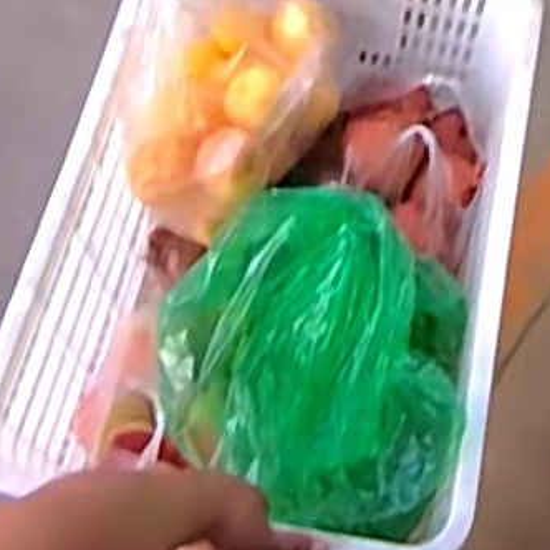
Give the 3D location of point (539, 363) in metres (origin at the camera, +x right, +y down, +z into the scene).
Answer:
(0.406, 0.137, 1.528)

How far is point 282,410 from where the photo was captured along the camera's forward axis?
887 millimetres

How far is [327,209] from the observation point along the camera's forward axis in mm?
907

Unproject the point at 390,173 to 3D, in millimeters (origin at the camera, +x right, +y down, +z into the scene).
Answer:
(115, -102, 1000)

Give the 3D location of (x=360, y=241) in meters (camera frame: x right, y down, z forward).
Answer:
(0.076, -0.030, 0.887)

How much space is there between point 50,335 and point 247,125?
0.271 metres

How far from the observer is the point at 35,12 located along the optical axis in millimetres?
1809

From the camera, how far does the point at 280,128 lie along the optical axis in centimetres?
100.7

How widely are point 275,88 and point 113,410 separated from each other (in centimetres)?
34.7

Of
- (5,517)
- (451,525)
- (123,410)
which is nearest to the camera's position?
(5,517)

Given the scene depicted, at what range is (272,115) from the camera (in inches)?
39.38

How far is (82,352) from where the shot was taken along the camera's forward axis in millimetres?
1091

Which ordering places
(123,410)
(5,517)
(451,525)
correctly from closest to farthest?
(5,517)
(451,525)
(123,410)

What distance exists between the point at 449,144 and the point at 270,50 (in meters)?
0.232

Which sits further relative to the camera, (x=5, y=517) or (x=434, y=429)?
(x=434, y=429)

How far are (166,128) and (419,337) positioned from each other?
0.324 meters

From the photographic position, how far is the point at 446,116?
1122mm

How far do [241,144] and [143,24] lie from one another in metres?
0.148

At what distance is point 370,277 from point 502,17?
0.329 meters

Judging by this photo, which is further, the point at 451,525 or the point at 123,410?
the point at 123,410

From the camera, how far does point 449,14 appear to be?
1.081 m

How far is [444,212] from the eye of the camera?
3.387 ft
